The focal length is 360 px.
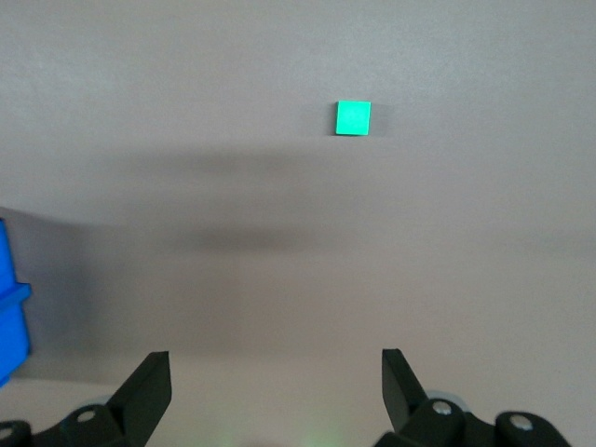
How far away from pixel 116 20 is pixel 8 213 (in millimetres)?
302

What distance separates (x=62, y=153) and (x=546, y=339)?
27.45 inches

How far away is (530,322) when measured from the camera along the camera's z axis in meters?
0.49

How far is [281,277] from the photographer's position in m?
0.49

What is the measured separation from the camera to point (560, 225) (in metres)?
0.45

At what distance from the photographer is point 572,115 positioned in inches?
16.13

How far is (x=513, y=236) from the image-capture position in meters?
0.46

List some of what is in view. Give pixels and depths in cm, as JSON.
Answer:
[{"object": "bin", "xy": [11, 312], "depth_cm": 51.5}]

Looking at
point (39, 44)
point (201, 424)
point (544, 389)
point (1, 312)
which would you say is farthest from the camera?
point (201, 424)

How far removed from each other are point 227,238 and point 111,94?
226mm

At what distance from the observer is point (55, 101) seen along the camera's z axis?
439 millimetres

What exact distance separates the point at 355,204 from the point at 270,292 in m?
0.17

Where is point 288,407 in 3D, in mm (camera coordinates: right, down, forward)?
(-19, 287, 565)

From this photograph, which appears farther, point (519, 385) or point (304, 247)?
point (519, 385)

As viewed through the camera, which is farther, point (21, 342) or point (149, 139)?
point (21, 342)

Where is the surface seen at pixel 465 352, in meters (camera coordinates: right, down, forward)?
(0.237, 0.183, 0.514)

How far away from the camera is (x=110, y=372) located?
1.854ft

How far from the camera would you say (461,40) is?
0.39 metres
